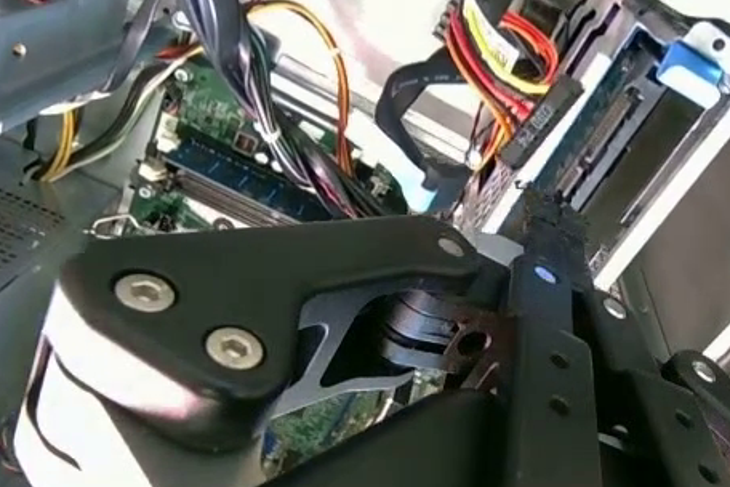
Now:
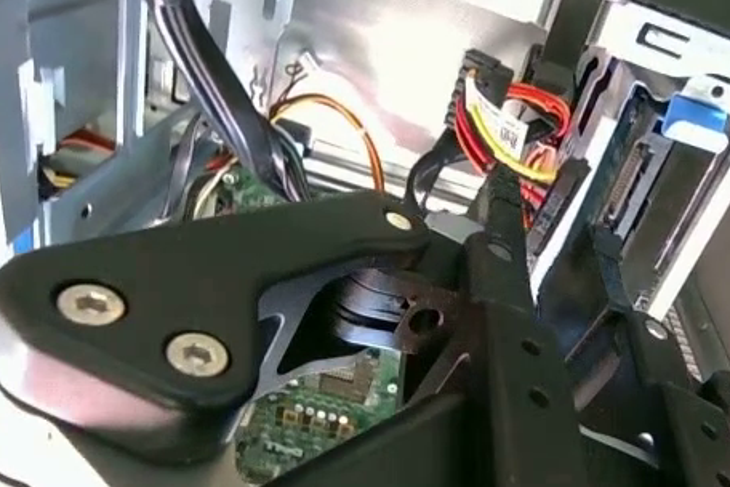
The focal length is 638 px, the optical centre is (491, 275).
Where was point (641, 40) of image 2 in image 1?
out of view
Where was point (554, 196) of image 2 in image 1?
[544, 108]
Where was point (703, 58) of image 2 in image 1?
[715, 0]
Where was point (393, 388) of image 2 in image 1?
hidden
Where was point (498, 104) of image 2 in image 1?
[494, 23]
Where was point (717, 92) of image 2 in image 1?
[719, 45]
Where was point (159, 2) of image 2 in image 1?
out of view
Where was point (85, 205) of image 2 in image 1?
[18, 46]
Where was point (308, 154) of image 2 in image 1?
[273, 68]
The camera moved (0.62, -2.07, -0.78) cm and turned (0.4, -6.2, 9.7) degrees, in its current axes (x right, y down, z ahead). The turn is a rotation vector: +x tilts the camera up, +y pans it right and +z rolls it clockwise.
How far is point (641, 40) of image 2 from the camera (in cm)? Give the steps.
Match in image 1: out of view, so can't triangulate
Depth ≈ 14.6 cm
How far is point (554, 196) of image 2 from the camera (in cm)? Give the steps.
Match in image 1: (544, 108)
Lens distortion: small
Without the rotation = (544, 108) rotated by (-0.4, 6.2, -9.7) degrees = (585, 98)
Parallax in y = 98 - 196 = -98 px
Pixels from centre = 98 - 275 = -177 px
Depth = (focal length · move down - pixels from centre · move ahead) / parallax = (638 · (-2.07) - (-177) · (-0.78)) / (-98) = (-1320.66 - 138.06) / (-98) = -1458.72 / (-98) = 14.9 cm
